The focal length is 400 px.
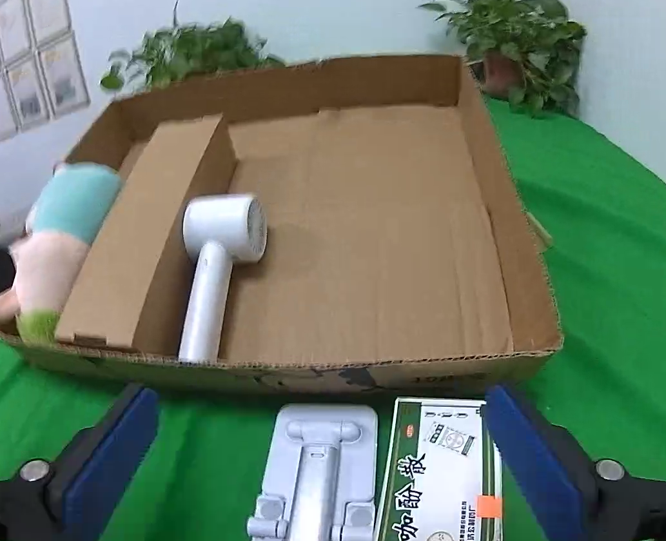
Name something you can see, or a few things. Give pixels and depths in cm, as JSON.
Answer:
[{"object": "white hair dryer", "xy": [217, 260], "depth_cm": 30.9}, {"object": "plush toy", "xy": [62, 234], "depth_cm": 28.9}, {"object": "white folding phone stand", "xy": [317, 486], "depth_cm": 20.6}, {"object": "long closed cardboard box", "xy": [140, 234], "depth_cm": 30.1}]

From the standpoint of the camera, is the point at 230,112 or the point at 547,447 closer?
the point at 547,447

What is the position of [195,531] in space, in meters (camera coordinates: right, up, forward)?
(-0.085, -0.163, 0.200)

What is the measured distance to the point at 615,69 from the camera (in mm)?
619

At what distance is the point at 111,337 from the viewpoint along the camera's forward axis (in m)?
0.24

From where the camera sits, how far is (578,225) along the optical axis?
16.56 inches

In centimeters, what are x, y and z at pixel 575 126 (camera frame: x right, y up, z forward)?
(58.3, 34.2, 78.1)

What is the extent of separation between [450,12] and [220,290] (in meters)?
1.10

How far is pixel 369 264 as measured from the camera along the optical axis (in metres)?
0.33

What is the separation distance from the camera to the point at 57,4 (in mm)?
1007

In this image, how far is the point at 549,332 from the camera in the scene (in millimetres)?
219

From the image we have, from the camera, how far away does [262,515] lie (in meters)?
0.20

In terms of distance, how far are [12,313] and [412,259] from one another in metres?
0.35

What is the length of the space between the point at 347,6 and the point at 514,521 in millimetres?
1261

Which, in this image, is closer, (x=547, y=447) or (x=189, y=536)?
(x=547, y=447)

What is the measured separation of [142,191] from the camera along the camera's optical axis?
1.095 ft

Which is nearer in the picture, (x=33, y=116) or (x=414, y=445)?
(x=414, y=445)

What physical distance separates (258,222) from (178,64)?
2.848 feet
